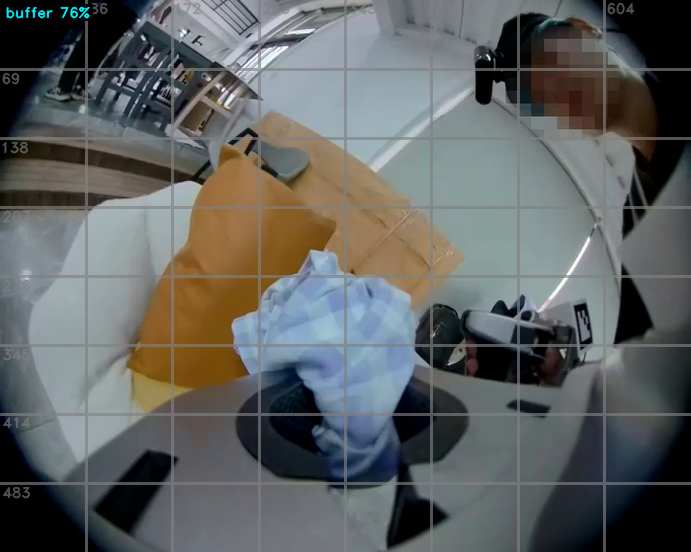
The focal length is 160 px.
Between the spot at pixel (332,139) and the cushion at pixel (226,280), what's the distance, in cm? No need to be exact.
125

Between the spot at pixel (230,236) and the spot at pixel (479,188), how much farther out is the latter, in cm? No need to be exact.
65

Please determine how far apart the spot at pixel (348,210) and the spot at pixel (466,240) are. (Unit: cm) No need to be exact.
84

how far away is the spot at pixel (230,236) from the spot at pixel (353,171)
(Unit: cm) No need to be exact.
94

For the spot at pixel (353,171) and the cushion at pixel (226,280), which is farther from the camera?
spot at pixel (353,171)

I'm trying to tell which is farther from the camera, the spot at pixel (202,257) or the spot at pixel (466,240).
spot at pixel (466,240)

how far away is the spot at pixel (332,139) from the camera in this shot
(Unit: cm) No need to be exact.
97

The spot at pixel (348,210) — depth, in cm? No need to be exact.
96

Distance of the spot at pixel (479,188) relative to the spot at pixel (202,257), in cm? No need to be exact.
152

